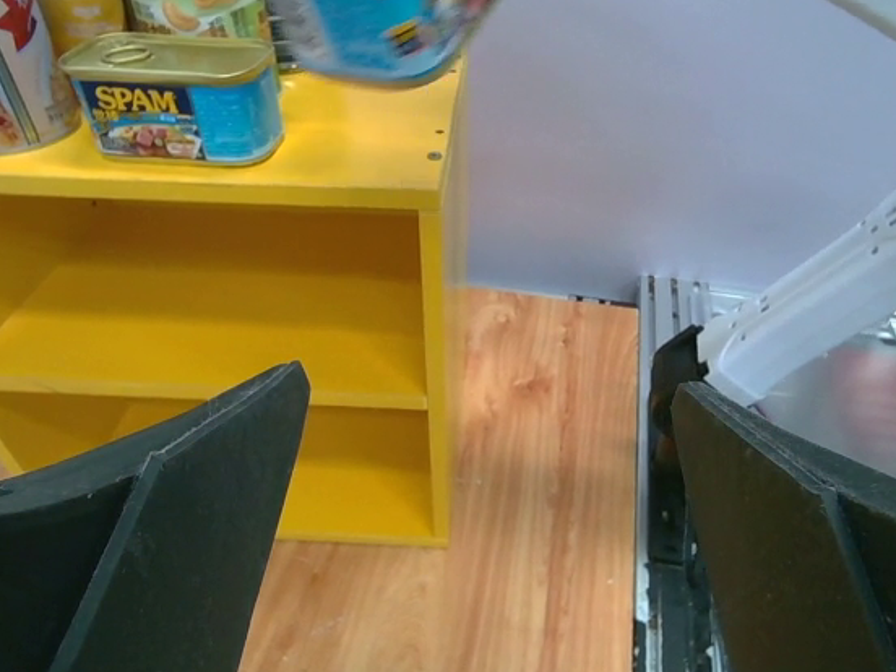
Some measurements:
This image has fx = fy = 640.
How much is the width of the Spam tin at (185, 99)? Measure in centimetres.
About 6.5 cm
